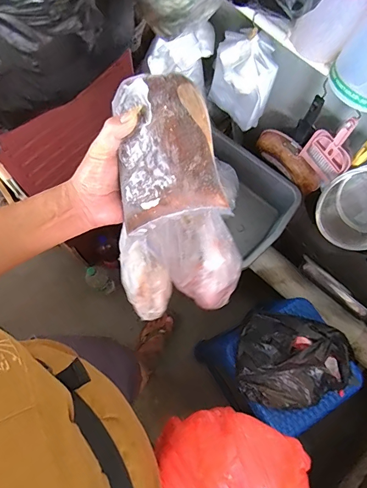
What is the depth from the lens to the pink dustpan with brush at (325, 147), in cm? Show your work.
Opposite edges: (299, 156), (358, 117)
Physical size parallel to the image plane ≈ 17.4 cm
Apparent size = √((358 − 299)² + (156 − 117)²) = 71 px
Focal length ≈ 370 px
Distance = focal length × physical size / apparent size = 370 × 17.4 / 71 = 90.7 cm
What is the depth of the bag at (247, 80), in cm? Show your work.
Opposite edges: (262, 31), (233, 121)
Physical size parallel to the image plane ≈ 24.2 cm
Apparent size = √((262 − 233)² + (121 − 31)²) = 95 px
Distance = focal length × physical size / apparent size = 370 × 24.2 / 95 = 94.3 cm
